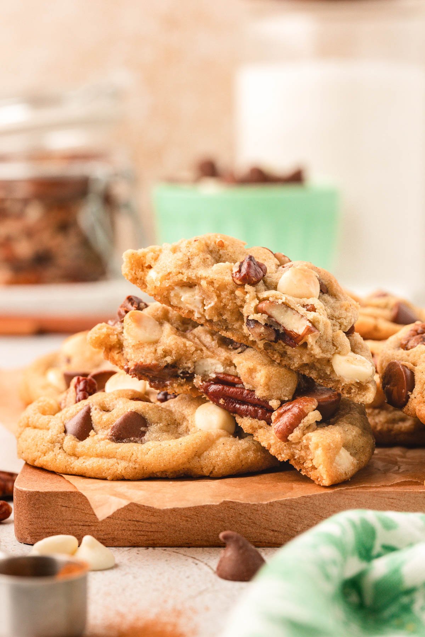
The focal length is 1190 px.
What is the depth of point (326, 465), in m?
0.343
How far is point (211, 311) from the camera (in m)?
0.357
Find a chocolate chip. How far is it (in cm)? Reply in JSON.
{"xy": [237, 558], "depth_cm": 31.3}
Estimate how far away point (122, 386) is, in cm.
39.1
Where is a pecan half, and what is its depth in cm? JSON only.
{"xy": [237, 400], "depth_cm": 36.0}
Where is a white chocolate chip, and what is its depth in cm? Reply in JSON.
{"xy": [56, 545], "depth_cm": 32.0}
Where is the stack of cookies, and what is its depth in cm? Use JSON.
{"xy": [215, 374], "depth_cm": 36.4}
